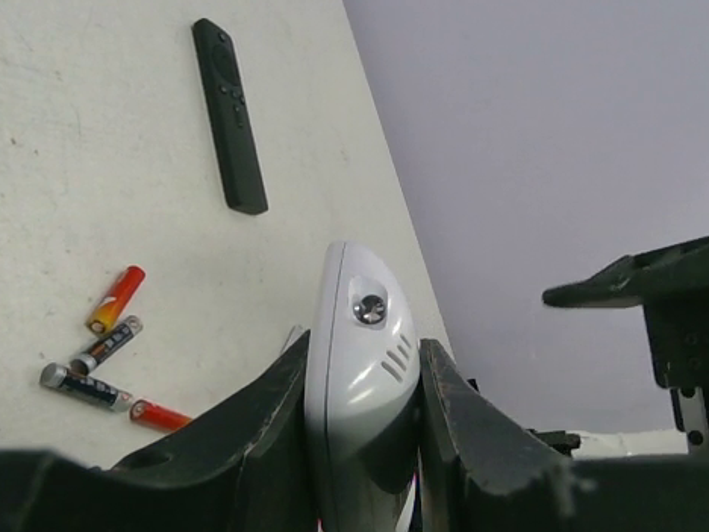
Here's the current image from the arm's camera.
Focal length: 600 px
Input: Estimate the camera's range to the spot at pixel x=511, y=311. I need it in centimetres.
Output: Approximately 82.5 cm
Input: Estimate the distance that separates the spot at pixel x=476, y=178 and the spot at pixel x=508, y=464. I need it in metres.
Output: Approximately 0.791 m
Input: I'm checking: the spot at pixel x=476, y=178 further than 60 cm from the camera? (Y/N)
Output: Y
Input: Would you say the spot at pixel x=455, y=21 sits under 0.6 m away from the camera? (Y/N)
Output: N
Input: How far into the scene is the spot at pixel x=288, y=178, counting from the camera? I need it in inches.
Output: Approximately 20.8 in
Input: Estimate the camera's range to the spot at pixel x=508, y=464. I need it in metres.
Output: Approximately 0.071 m
